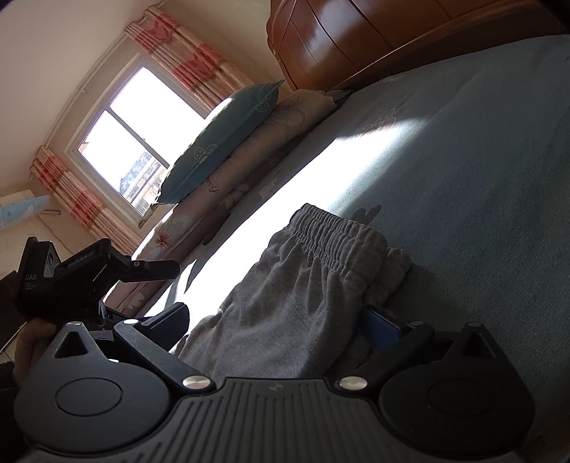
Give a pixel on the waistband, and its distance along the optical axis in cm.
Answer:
(335, 232), 18.0 cm

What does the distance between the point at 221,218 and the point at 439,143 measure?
0.896m

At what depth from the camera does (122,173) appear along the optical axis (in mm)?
2509

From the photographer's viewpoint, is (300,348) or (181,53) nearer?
(300,348)

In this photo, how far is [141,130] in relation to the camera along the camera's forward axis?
7.752ft

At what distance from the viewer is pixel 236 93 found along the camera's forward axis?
93.3 cm

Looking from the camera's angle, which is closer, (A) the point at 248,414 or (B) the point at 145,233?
(A) the point at 248,414

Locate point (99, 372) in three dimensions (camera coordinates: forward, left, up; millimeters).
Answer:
(51, 45, -32)

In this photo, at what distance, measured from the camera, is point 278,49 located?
1.256 m

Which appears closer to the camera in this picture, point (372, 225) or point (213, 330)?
point (372, 225)

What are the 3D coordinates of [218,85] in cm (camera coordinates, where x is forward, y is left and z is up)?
(208.0, 53.3, 146.0)

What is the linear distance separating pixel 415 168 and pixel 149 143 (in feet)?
9.299

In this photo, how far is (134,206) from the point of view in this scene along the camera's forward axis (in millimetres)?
2638

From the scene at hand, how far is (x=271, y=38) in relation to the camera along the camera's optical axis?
123.6 centimetres

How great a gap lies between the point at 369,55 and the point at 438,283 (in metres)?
0.774

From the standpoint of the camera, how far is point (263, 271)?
28.4cm

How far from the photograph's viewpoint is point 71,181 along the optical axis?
2174mm

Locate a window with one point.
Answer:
(135, 135)

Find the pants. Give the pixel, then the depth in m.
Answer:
[292, 296], 0.215 m

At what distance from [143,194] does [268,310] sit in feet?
9.341
